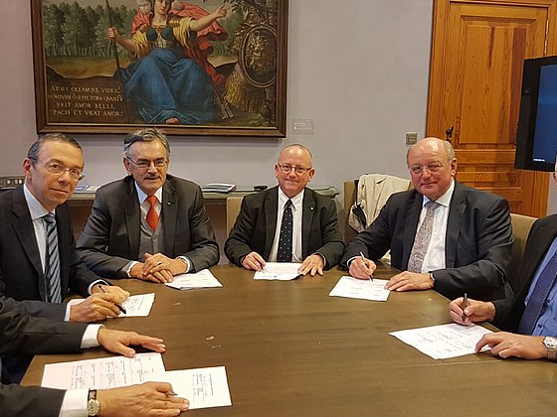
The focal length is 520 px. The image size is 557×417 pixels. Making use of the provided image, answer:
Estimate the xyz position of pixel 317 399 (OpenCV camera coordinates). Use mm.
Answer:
(86, 421, 1150)

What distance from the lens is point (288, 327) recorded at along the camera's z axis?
159cm

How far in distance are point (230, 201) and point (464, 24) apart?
2.95 meters

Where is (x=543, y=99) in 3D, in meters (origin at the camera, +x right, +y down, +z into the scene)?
(2.02, -0.83, 4.03)

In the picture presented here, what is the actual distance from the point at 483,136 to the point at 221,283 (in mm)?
3515

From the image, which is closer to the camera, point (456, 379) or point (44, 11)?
point (456, 379)

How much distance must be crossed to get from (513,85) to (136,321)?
4284 mm

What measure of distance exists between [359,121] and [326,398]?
3665mm

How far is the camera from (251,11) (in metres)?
4.21

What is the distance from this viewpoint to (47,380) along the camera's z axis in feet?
4.03

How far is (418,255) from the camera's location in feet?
8.27

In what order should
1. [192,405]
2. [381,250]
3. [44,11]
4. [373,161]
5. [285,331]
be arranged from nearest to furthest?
[192,405] < [285,331] < [381,250] < [44,11] < [373,161]

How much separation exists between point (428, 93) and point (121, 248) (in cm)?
321

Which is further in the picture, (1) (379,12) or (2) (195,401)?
(1) (379,12)

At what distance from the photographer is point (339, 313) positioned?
174 cm

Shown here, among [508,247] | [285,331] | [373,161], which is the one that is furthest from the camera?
[373,161]

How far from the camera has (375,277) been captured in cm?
224

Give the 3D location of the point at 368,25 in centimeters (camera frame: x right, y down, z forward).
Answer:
(76, -156, 446)

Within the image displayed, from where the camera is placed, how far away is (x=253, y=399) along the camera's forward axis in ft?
3.76

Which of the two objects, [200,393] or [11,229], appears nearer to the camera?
[200,393]

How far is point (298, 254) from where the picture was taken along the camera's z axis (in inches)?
110

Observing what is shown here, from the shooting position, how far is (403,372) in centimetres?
129

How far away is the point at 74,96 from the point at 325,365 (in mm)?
3466
